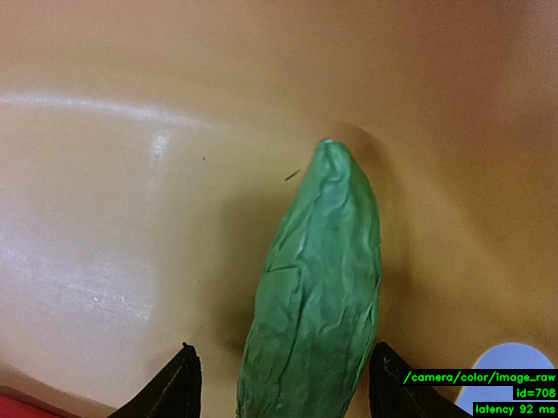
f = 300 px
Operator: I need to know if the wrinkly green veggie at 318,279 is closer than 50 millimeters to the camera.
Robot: no
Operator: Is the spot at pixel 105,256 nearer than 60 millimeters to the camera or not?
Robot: no
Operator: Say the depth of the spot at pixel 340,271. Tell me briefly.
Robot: The spot at pixel 340,271 sits about 75 millimeters away.
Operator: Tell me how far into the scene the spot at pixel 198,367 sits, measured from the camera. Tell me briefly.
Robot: Somewhere near 91 millimeters.
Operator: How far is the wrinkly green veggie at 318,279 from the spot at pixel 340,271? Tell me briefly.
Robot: 6 millimeters or so.
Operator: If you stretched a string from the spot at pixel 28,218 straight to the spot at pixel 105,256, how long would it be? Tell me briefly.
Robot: About 38 millimeters, straight-line.
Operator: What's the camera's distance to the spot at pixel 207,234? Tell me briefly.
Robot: Roughly 102 millimeters.
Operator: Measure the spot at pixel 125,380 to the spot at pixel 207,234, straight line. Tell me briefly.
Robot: It comes to 77 millimeters.
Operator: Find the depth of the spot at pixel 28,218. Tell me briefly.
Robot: Estimated at 87 millimeters.
